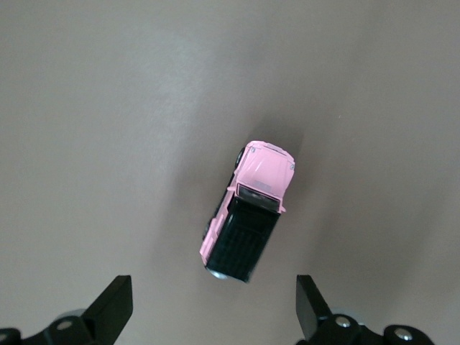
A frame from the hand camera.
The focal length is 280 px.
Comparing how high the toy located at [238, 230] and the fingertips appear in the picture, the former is higher.
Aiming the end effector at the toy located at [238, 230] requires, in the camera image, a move up.
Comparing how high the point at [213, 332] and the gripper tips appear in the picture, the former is lower.
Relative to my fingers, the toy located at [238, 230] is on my right.
